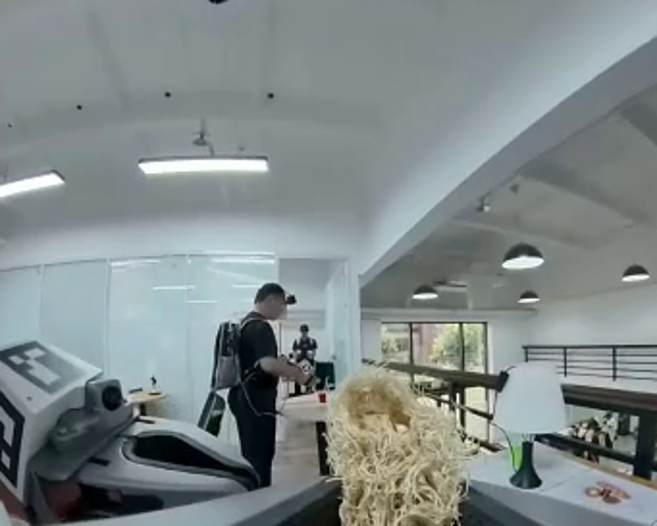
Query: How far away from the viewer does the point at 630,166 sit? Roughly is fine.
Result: 9 feet
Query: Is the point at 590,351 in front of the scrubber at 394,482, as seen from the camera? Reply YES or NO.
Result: NO
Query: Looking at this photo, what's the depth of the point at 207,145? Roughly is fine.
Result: 8 feet
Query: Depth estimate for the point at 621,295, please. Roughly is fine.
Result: 13 feet
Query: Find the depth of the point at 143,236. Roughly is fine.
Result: 12 feet
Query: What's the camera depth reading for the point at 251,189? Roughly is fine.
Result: 13 feet
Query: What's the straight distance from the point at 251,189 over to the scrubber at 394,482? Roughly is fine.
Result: 13 feet
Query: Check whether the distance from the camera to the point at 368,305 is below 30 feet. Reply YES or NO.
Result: YES
